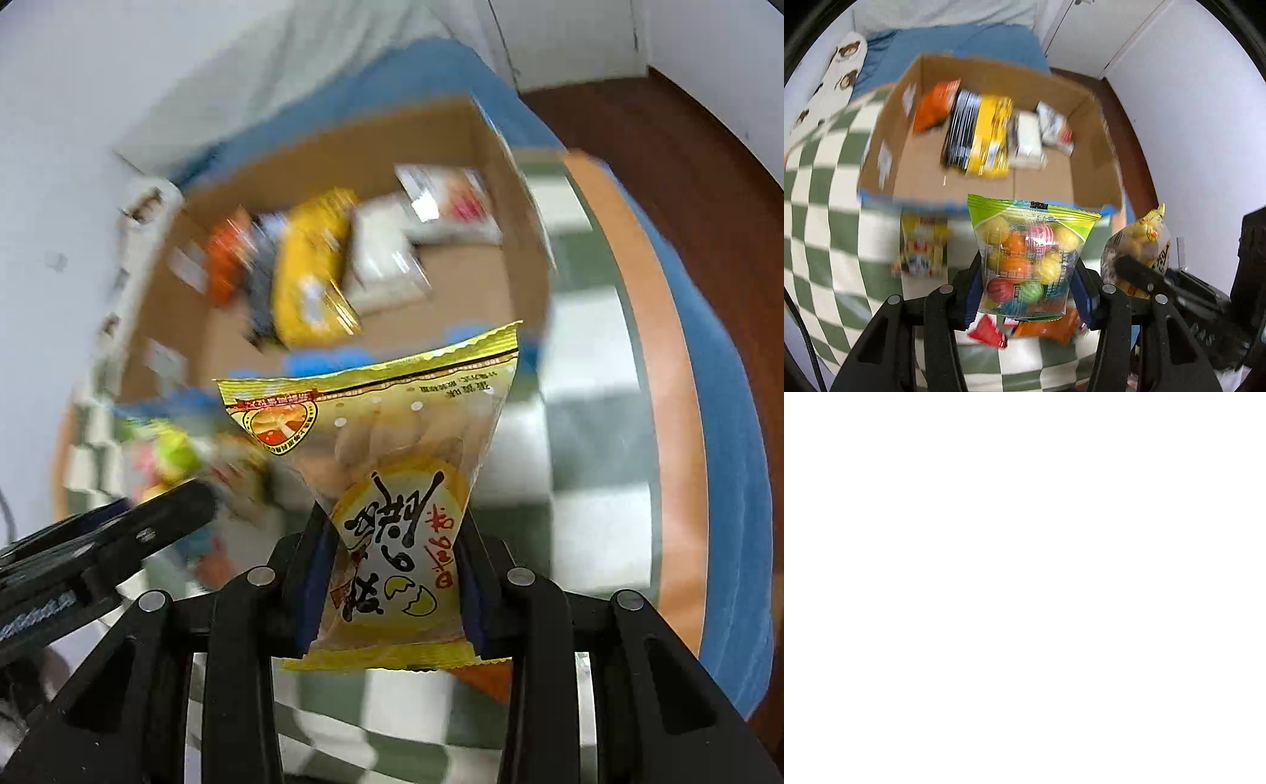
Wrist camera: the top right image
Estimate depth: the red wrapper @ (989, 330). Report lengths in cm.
Approx. 24.6 centimeters
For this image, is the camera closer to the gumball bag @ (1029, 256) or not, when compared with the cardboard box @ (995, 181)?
Yes
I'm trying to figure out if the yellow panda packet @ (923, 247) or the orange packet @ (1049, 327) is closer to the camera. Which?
The yellow panda packet
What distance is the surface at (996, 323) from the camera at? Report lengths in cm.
Approx. 26.5 centimeters
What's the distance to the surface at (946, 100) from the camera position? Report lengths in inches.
Approx. 9.6 inches
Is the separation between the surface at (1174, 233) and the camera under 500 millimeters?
No
